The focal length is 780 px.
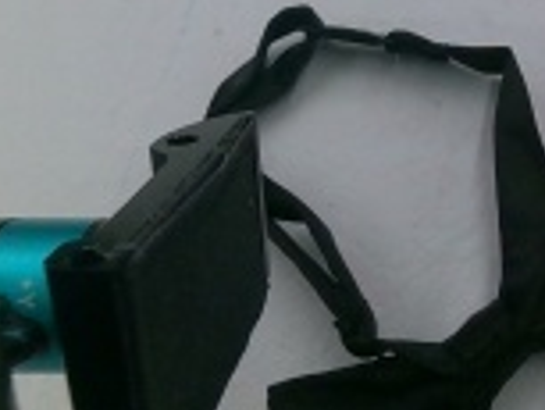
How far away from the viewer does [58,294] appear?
0.250ft

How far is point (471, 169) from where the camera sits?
0.634 ft

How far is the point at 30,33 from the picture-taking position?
25.2cm

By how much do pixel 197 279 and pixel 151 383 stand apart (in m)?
0.013

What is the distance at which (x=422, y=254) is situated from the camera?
0.189 metres

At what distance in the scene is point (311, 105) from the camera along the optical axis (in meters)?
0.214

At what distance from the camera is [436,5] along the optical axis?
0.705 feet

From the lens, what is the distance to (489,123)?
19.6 cm

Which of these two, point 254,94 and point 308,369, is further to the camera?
point 254,94

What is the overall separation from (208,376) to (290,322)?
4.16 inches

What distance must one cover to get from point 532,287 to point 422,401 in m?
0.034

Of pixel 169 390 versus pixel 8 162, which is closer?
pixel 169 390

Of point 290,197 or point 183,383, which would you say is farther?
point 290,197

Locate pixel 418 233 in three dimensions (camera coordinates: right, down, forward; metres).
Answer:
(0.036, 0.007, 0.192)

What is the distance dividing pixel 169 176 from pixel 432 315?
10.9 cm

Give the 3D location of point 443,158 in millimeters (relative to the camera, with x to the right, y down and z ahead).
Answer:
(44, -12, 197)

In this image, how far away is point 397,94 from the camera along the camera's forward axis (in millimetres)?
207
